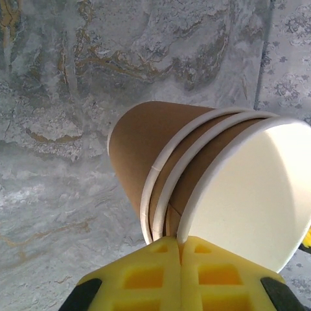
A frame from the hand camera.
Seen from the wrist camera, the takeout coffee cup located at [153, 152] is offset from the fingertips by 0.011 m left.
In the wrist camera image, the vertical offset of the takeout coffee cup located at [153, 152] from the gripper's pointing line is 0.029 m up.
